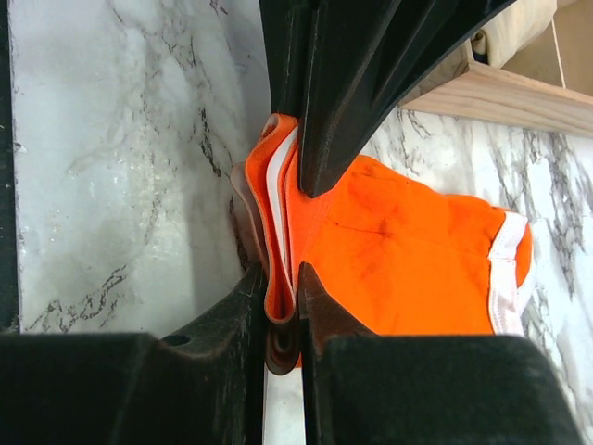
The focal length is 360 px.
From the viewpoint of this photo, point (573, 31) is thirty-two centimetres away.
A straight line from point (527, 63) to point (444, 412) would be thirty centimetres long.
From point (578, 140) to point (554, 39) it is seventeen centimetres.
Of point (527, 63) and point (64, 114), the one in front from the camera's view is point (64, 114).
Going straight from point (573, 31) to point (25, 86) covers forty-one centimetres.
